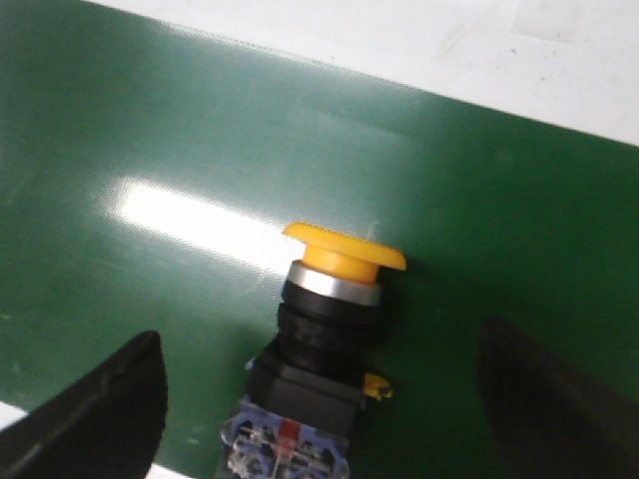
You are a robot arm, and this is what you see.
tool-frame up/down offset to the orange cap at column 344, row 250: 0.015 meters up
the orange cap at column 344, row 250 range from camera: 0.142 meters
